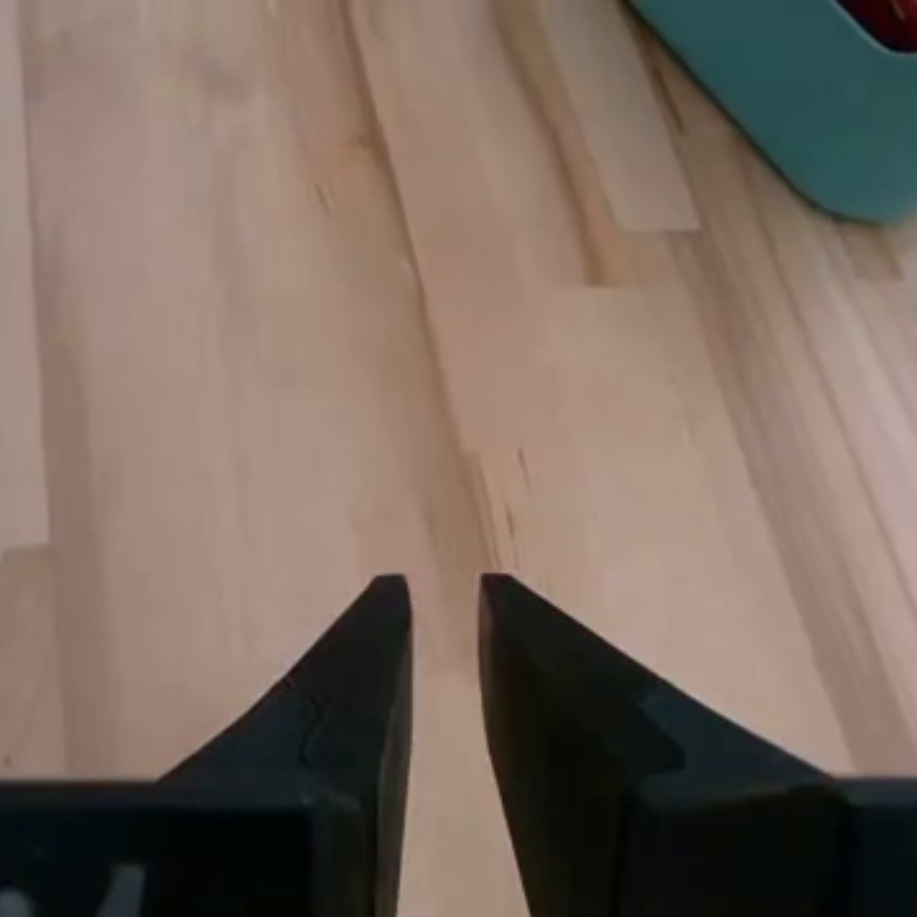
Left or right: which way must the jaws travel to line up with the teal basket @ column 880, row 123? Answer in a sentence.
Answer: Compared with the jaws, the teal basket @ column 880, row 123 is off to the right.
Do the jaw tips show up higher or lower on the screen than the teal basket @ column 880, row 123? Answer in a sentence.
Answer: The jaw tips are lower in the image.
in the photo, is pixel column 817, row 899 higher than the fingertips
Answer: No.
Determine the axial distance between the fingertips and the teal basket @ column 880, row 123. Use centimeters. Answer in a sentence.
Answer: Ignoring sideways offset, the teal basket @ column 880, row 123 is ahead of the fingertips along the gripper's pointing direction by 25.3 centimeters.
